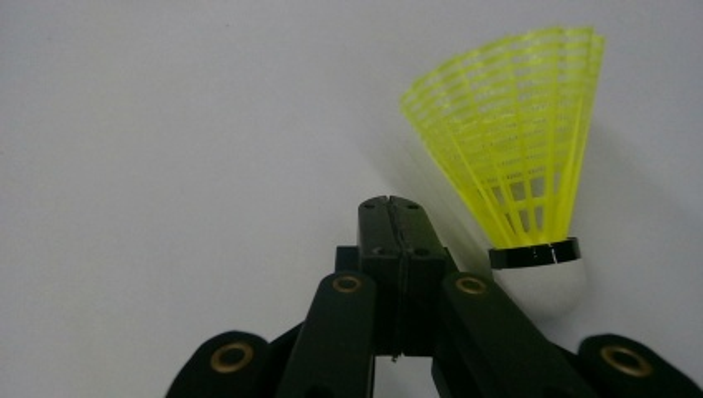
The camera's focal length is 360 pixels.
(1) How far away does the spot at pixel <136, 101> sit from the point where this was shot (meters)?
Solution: 0.180 meters
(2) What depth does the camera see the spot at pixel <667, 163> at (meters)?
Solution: 0.138 meters
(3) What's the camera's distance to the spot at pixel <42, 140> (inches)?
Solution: 7.0 inches
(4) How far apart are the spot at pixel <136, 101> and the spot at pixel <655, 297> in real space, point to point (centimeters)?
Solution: 23.2 centimeters
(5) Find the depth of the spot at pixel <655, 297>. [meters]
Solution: 0.118 meters
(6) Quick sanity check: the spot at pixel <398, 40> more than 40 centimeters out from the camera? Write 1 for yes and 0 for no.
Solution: 0
